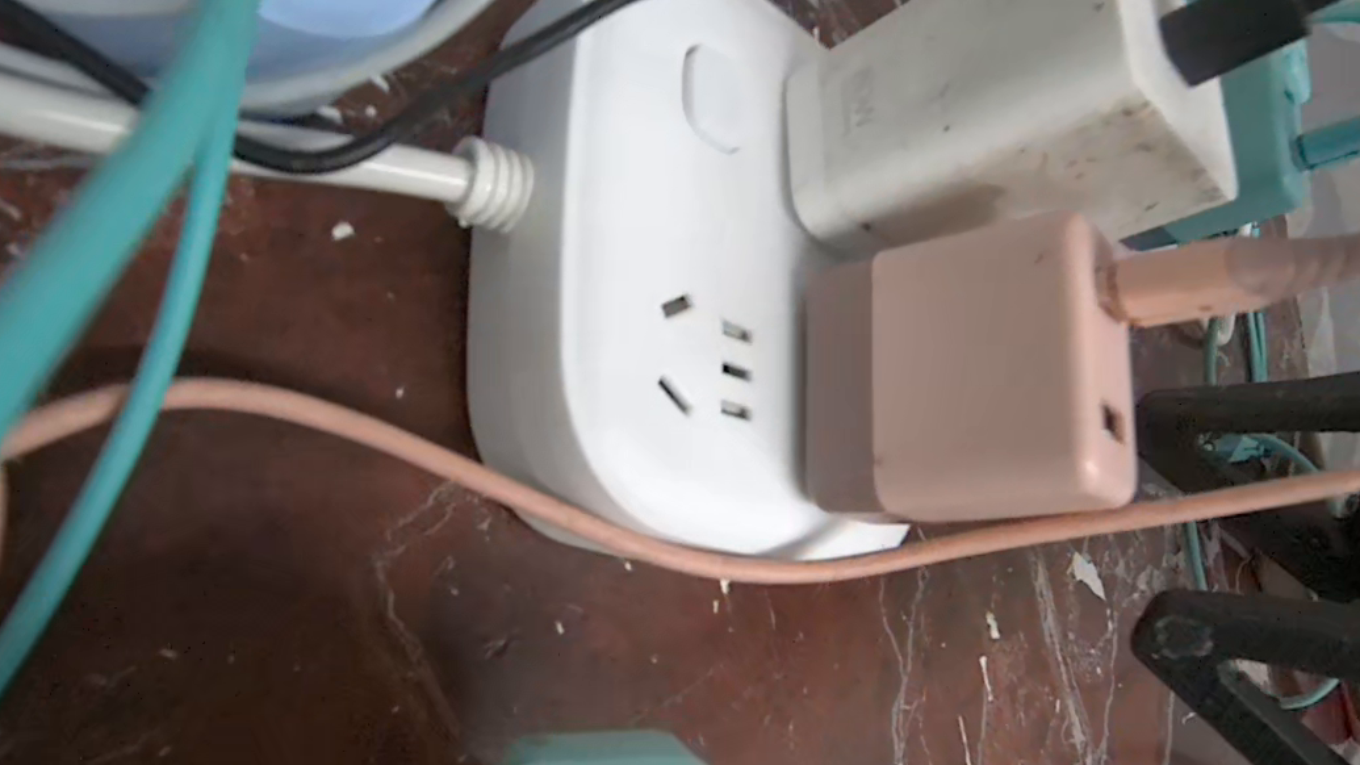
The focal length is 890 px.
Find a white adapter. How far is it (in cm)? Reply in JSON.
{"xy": [1005, 93], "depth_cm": 13.1}
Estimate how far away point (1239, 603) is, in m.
0.161
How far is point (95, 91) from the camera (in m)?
0.104
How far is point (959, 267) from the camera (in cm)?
13.8
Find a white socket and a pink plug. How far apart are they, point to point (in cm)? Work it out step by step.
White socket: pixel (637, 326), depth ≈ 13.4 cm
Pink plug: pixel (966, 383), depth ≈ 13.4 cm
Gap in the image plane ≈ 5.0 cm
Depth gap = 13.4 - 13.4 = 0.0 cm
Total distance = √(gap in the image plane² + depth gap²) = √(5.0² + 0.0²) = 5.0 cm
